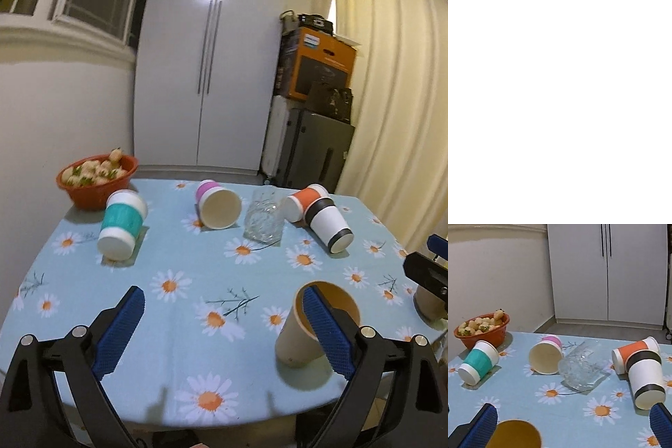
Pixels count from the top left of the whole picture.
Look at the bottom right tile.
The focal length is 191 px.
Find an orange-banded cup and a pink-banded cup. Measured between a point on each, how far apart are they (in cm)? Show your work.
Orange-banded cup: pixel (633, 350), depth ≈ 37.0 cm
Pink-banded cup: pixel (547, 353), depth ≈ 40.1 cm
Gap across the image ≈ 17.8 cm
Depth gap = 40.1 − 37.0 = 3.1 cm
Distance = √(gap across the image² + depth gap²) = √(17.8² + 3.1²) = 18.1 cm
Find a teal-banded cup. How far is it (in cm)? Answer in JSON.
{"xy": [478, 363], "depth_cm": 38.9}
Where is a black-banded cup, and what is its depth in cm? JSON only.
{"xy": [646, 381], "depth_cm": 29.1}
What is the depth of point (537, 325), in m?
1.60
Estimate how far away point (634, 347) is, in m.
0.38
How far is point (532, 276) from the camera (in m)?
1.40
